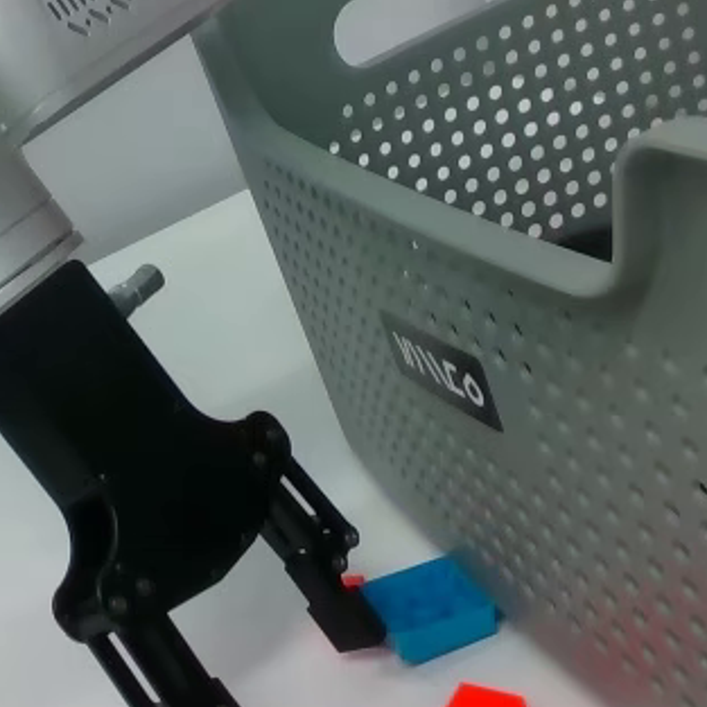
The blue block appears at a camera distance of 15.8in.
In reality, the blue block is 1.1in wide.
